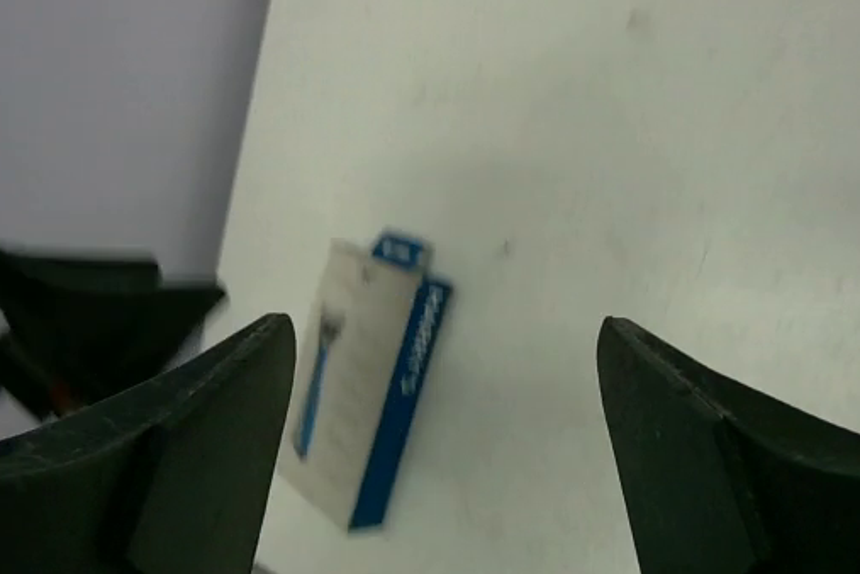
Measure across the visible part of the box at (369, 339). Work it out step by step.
Physical size ≈ 21.1 cm
Edges: (319, 508), (401, 235)
Size in the image = sqrt((401 - 319)^2 + (508 - 235)^2) = 285 px
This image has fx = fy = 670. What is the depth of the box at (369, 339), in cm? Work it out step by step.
Distance = focal length * physical size / size in the image = 670 * 21.1 / 285 = 49.6 cm
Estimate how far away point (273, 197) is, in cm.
68.5
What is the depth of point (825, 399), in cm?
30.8
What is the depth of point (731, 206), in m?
0.36
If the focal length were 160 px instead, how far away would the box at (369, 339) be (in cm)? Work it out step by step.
Distance = focal length * physical size / size in the image = 160 * 21.1 / 285 = 11.8 cm
